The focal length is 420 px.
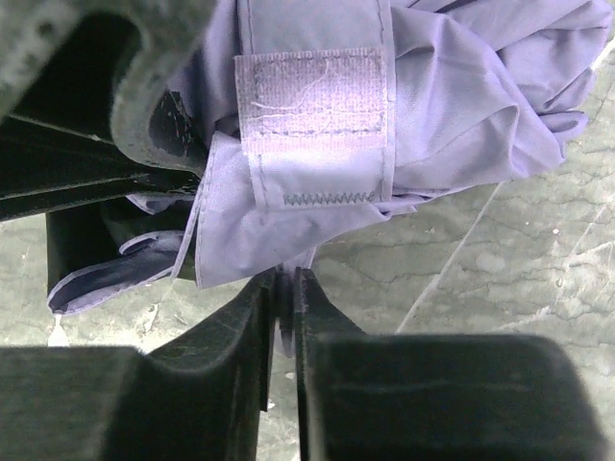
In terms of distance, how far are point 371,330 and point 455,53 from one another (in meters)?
0.10

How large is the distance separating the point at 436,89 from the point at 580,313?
0.375 feet

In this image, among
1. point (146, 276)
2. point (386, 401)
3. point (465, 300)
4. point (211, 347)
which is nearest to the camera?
point (386, 401)

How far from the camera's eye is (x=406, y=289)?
0.498 feet

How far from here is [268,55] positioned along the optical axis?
8.1 centimetres

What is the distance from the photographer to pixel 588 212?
14.8cm

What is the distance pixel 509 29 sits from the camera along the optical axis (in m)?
0.08

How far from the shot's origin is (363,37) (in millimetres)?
81

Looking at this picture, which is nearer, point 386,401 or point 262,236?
point 386,401

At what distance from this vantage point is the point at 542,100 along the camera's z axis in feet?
0.31

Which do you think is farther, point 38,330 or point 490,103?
point 38,330

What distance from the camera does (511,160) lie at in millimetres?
95

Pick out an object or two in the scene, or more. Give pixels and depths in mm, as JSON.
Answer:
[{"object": "umbrella", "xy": [464, 107], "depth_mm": 82}]

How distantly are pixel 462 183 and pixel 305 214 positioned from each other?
0.129ft

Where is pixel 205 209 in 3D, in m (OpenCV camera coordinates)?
(-0.022, -0.005, 0.091)

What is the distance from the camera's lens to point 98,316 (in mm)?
158

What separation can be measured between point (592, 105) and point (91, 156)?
16.2 cm

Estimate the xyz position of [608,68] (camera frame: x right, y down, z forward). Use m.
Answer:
(0.107, -0.057, 0.147)
